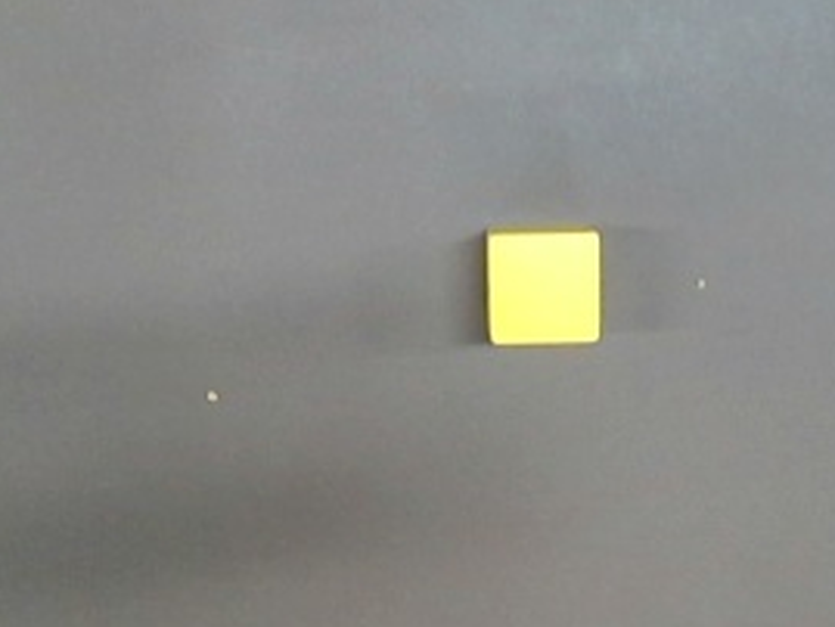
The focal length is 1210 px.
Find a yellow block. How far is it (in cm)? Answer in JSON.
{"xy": [541, 271], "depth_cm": 55.2}
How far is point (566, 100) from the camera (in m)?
0.568
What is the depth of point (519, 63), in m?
0.565
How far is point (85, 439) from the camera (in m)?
0.601
